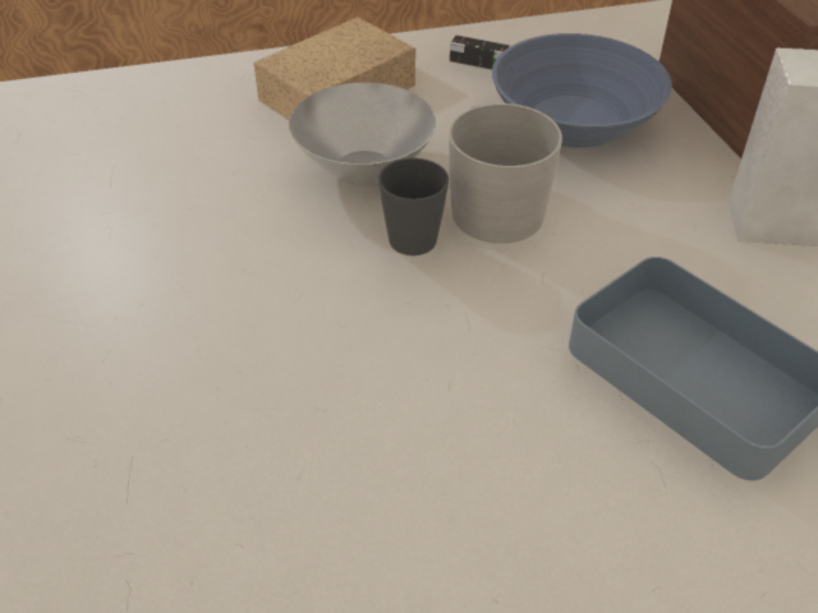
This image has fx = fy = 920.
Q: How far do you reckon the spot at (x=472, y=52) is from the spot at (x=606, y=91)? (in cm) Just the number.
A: 14.0
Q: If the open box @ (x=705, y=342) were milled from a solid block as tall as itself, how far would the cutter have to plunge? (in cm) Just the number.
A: 3.2
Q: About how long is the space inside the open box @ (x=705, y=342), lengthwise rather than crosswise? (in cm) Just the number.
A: 15.6
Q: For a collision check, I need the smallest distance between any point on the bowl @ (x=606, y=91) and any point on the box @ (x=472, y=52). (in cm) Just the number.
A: 3.5
